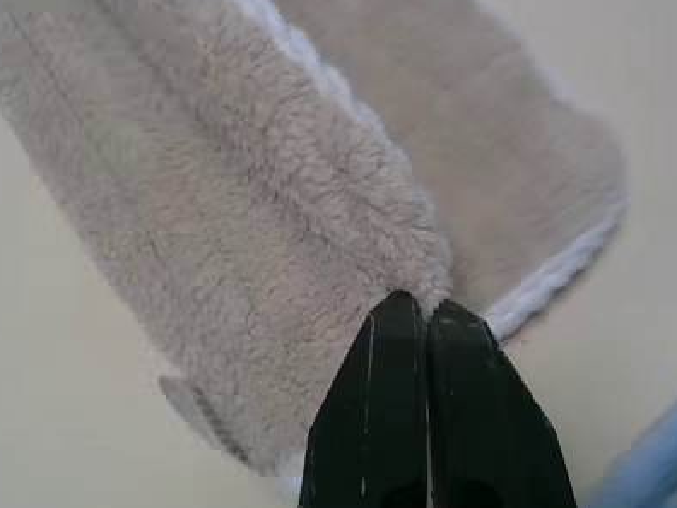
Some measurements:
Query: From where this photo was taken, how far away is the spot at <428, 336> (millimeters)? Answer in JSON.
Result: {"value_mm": 112}
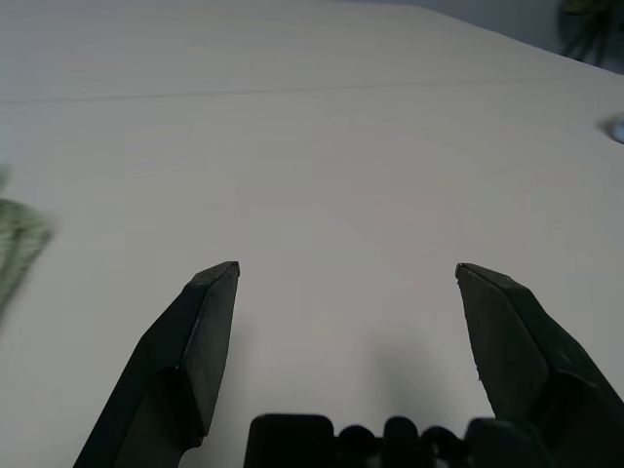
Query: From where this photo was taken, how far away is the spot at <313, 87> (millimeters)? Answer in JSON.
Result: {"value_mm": 438}
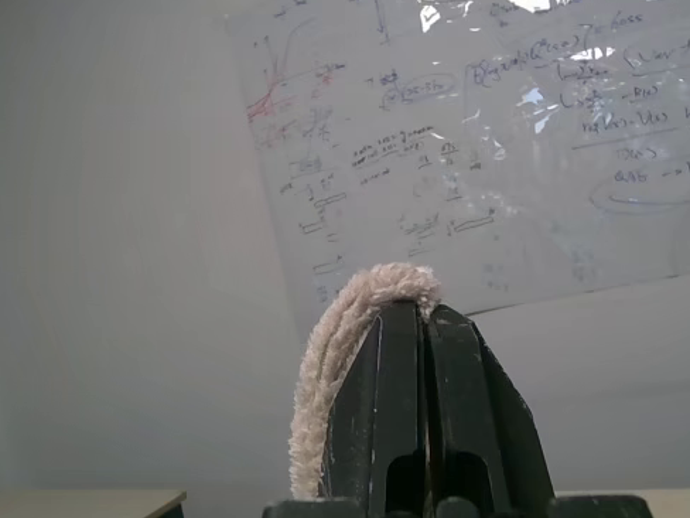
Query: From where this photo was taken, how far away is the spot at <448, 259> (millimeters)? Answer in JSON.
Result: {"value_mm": 1270}
